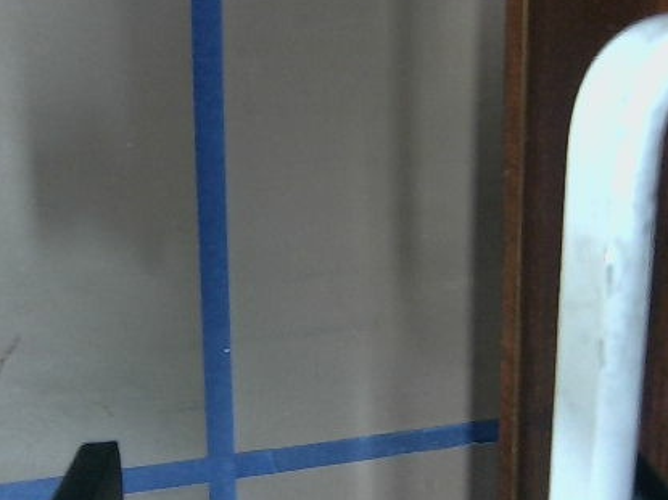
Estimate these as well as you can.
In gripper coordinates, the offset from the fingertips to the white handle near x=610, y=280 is five centimetres to the right, four centimetres up and two centimetres back.
